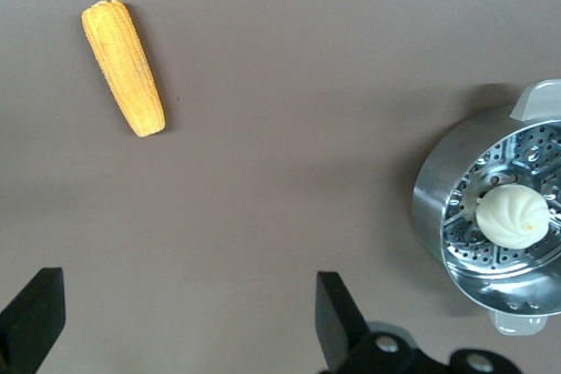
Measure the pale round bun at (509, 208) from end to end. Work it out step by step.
Actual size ~ 7.5 cm
Edges: (499, 187), (528, 246)
Size in the image = sqrt((528 - 499)**2 + (246 - 187)**2) = 66 px
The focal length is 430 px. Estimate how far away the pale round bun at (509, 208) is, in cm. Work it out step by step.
Distance from the camera = focal length * actual size / size in the image = 430 * 7.5 / 66 = 48.9 cm
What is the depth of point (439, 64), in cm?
50.3
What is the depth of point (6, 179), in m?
0.540
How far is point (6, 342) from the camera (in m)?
0.112
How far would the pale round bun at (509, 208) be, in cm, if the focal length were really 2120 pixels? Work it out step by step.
Distance from the camera = focal length * actual size / size in the image = 2120 * 7.5 / 66 = 240.9 cm
